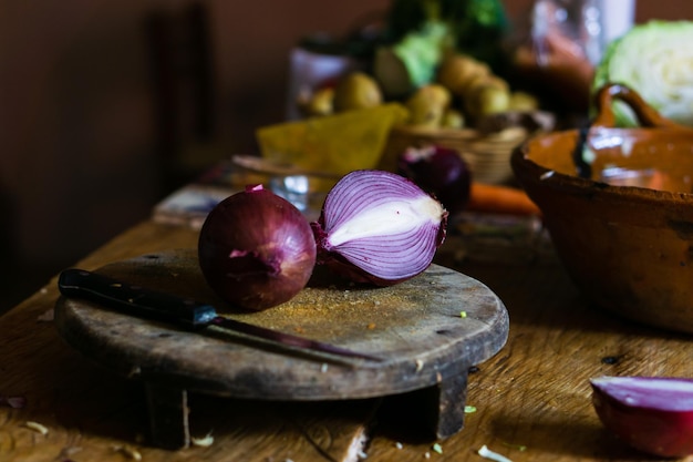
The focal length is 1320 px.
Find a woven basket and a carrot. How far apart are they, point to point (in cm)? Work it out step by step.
Woven basket: at (465, 143), depth ≈ 150.5 cm
Carrot: at (500, 199), depth ≈ 143.3 cm
Difference across the image ≈ 7.4 cm
Depth difference = 150.5 - 143.3 = 7.2 cm
Total distance = sqrt(difference across the image^2 + depth difference^2) = sqrt(7.4^2 + 7.2^2) = 10.3 cm
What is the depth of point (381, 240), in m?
0.93
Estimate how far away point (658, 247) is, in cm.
97.3
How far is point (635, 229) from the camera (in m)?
0.97
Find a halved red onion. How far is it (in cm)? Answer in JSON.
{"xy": [379, 227], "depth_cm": 92.6}
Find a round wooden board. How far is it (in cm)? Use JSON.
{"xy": [314, 314], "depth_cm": 88.0}
